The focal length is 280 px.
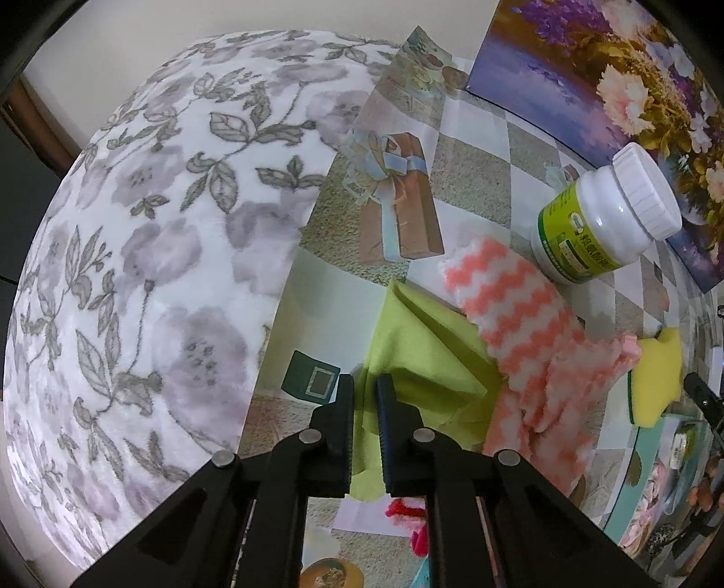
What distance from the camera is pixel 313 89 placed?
184mm

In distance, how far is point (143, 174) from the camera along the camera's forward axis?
0.152m

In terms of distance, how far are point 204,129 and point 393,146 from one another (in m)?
0.147

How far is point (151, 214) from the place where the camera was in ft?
0.473

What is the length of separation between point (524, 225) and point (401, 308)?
116 millimetres

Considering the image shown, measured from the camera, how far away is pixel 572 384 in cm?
10.0

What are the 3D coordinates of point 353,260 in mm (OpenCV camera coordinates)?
(-4, -17, 136)

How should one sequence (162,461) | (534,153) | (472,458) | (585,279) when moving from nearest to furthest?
(472,458) < (162,461) < (585,279) < (534,153)

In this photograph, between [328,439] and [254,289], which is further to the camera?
[254,289]

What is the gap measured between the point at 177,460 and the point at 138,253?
0.426 feet

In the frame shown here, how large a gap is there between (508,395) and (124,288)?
230mm

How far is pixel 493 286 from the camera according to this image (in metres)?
0.130

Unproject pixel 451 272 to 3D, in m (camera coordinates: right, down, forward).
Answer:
(0.046, -0.012, 0.139)

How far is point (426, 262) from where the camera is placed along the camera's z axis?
0.488 feet

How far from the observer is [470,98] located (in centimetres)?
20.2

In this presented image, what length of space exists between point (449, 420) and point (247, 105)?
0.853ft

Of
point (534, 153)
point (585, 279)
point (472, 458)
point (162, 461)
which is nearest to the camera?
point (472, 458)

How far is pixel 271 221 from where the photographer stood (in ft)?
0.490

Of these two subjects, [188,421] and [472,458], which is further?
[188,421]

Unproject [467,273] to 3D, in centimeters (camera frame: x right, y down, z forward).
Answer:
(5.4, -1.1, 13.5)

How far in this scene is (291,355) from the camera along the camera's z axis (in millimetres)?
116

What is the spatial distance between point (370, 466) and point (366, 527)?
0.136 ft

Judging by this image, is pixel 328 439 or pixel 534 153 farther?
pixel 534 153
